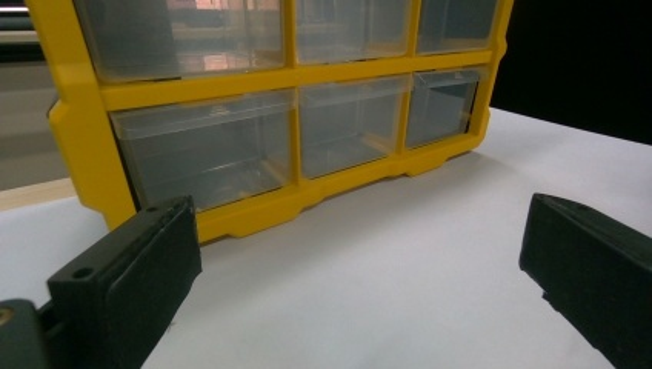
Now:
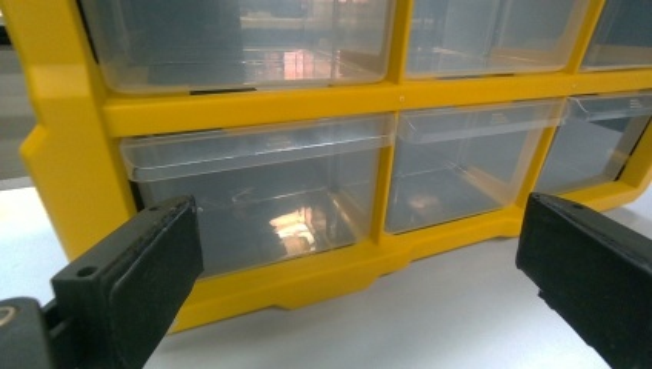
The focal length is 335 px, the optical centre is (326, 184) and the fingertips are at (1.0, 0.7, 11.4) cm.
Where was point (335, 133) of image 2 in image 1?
[255, 103]
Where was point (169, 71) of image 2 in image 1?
[137, 68]
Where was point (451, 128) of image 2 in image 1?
[335, 96]
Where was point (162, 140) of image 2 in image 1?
[139, 112]
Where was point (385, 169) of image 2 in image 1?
[294, 128]
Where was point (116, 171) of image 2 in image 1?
[112, 132]
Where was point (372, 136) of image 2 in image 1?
[281, 103]
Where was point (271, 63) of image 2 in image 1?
[205, 61]
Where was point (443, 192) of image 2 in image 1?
[344, 149]
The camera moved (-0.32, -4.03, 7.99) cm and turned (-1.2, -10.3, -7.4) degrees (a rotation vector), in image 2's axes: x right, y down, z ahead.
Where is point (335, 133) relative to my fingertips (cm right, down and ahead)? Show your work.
In image 1: (255, 103)
Lens distortion: small
Corrected for the turn = (255, 103) rotated by (1.2, 10.3, 7.4) degrees = (327, 93)
Disparity in y = 93 - 133 = -40 px
Pixels from centre = 93 - 184 = -91 px
Depth = (focal length × move down - pixels from centre × move ahead) / disparity = (335 × (-4.03) - (-91) × 7.99) / (-40) = (-1350.05 - (-727.09)) / (-40) = -622.96 / (-40) = 15.6 cm
Right of the camera = (x - centre x) × depth / focal length = (335 - 326) × 15.6 / 335 = 0.4 cm
Down from the camera = (y - centre y) × depth / focal length = (133 - 184) × 15.6 / 335 = -2.4 cm
From the fingertips = (right, down, depth) - fingertips = (0.4, -2.4, 15.6) - (1.0, 0.7, 11.4) = (-0.6, -3.1, 4.2) cm
Is that point where the fingertips would close? no
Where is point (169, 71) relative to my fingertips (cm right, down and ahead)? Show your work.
In image 1: (137, 68)
Lens distortion: small
Corrected for the turn = (137, 68) rotated by (1.2, 10.3, 7.4) degrees = (224, 51)
Disparity in x = 224 - 169 = 55 px
Pixels from centre = 224 - 326 = -102 px
Depth = (focal length × move right - pixels from centre × move ahead) / disparity = (335 × (-0.32) - (-102) × 7.99) / 55 = (-107.2 - (-814.98)) / 55 = 707.78 / 55 = 12.9 cm
Right of the camera = (x - centre x) × depth / focal length = (169 - 326) × 12.9 / 335 = -6.0 cm
Down from the camera = (y - centre y) × depth / focal length = (71 - 184) × 12.9 / 335 = -4.4 cm
From the fingertips = (right, down, depth) - fingertips = (-6.0, -4.4, 12.9) - (1.0, 0.7, 11.4) = (-7.0, -5.1, 1.5) cm
Is that point where the fingertips would close? no
